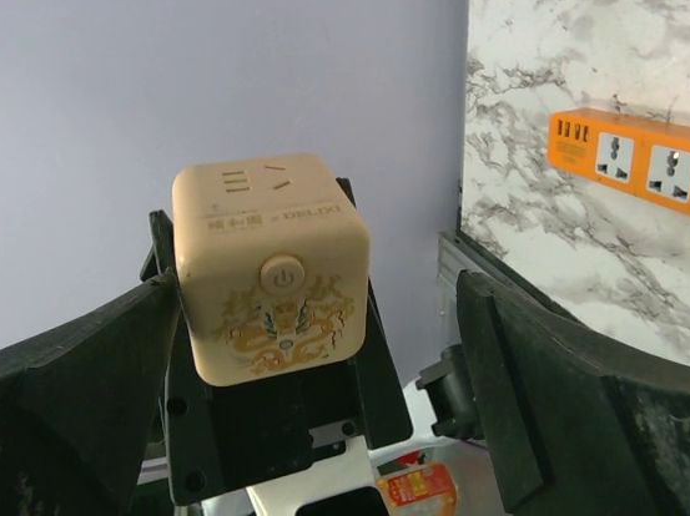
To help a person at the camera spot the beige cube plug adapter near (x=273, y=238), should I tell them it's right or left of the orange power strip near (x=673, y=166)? Left
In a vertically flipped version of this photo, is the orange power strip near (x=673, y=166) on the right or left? Right
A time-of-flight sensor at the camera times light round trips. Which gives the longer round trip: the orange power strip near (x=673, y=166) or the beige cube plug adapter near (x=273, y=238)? The orange power strip
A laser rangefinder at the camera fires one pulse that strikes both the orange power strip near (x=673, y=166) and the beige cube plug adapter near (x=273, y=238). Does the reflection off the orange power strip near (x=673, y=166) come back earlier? No
